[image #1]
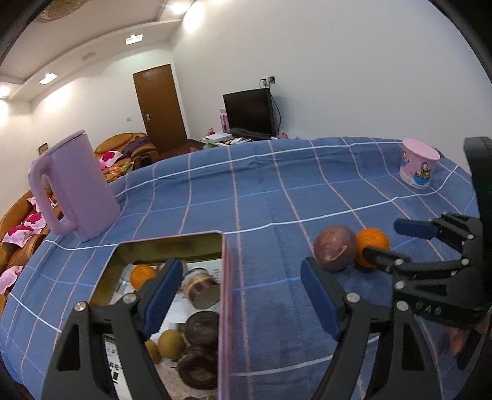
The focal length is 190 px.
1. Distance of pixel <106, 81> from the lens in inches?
96.7 inches
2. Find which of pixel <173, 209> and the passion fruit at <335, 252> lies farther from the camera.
Pixel <173, 209>
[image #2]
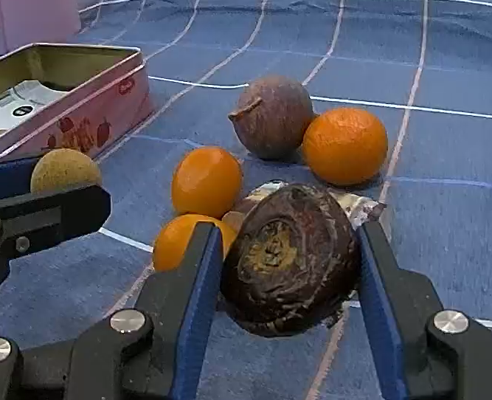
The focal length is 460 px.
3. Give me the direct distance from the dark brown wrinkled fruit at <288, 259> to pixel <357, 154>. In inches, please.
5.2 inches
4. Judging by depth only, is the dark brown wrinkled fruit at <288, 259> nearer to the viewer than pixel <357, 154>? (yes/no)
Yes
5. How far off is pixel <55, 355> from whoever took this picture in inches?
3.1 inches
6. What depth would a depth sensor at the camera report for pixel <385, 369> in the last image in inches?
3.2 inches
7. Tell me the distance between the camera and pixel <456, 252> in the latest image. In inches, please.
7.4 inches
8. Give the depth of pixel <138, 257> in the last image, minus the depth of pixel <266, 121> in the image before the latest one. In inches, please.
-50.6 inches
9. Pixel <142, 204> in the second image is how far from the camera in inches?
9.6 inches
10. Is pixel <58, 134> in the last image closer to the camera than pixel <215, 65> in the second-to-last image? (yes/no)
Yes
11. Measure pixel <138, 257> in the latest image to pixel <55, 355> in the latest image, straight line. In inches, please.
5.2 inches
